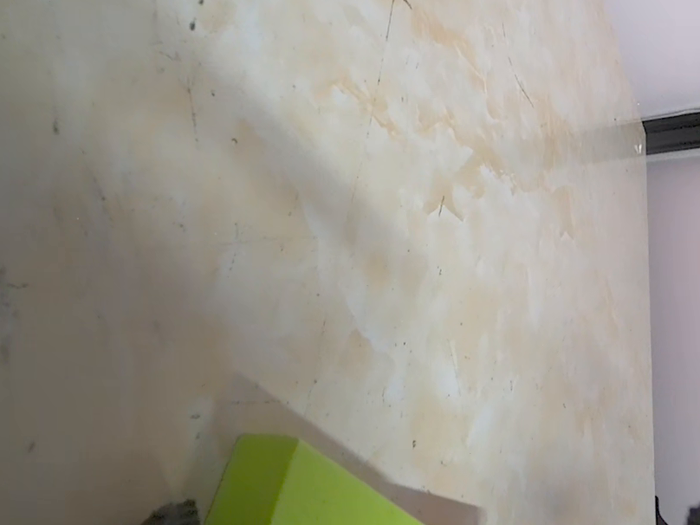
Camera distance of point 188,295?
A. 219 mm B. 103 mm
B.
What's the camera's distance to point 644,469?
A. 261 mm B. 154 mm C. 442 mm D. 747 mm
C.
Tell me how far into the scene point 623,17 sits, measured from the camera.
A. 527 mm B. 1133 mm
A.
